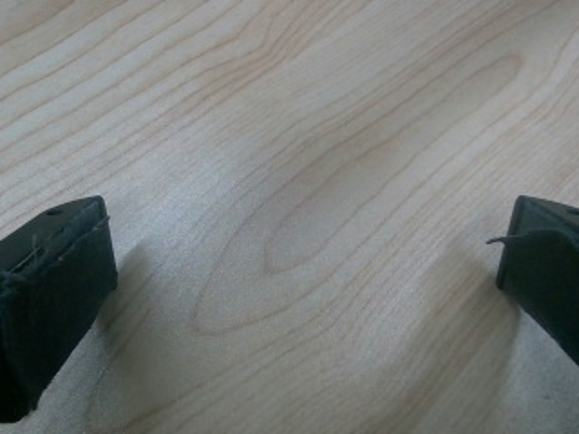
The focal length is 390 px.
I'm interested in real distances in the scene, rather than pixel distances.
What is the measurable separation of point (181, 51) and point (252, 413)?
10.7cm

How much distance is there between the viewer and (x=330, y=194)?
0.107 metres

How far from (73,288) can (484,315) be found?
0.298ft

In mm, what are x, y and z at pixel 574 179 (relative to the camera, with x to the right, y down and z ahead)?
(80, -10, 112)

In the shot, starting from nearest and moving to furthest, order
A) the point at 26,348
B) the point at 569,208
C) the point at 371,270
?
the point at 26,348
the point at 569,208
the point at 371,270

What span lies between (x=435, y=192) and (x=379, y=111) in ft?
0.098

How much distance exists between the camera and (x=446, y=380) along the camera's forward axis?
9.1cm

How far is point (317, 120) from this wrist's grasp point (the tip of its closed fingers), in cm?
3.1

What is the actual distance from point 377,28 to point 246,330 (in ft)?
0.345

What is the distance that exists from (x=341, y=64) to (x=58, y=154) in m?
0.088

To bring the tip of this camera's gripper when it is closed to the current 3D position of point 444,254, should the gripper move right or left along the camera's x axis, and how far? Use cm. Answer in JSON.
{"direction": "right", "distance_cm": 3.3}

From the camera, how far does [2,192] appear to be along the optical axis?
103 millimetres

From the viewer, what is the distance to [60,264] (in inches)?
2.55

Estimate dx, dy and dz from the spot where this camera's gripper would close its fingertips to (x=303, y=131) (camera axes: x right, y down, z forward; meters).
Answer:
(-0.002, -0.027, 0.002)

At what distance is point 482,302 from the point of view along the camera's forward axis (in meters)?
0.097

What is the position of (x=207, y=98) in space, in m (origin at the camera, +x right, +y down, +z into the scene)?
(-0.025, -0.036, 0.117)

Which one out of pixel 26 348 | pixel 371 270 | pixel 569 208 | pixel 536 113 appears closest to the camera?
pixel 26 348

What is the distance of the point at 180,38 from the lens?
0.126 m

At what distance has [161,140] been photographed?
0.366 feet

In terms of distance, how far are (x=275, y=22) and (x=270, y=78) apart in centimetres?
2.4

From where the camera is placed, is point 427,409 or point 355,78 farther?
point 355,78

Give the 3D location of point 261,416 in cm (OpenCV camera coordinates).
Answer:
(-0.6, 4.4, 8.6)

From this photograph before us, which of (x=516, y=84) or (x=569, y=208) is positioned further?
(x=516, y=84)

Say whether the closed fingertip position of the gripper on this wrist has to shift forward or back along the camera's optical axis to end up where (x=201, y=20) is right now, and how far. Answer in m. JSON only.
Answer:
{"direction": "forward", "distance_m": 0.018}

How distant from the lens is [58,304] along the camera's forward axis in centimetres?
6.5

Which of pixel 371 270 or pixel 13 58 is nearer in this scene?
pixel 371 270

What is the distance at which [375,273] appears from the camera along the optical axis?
0.099 metres
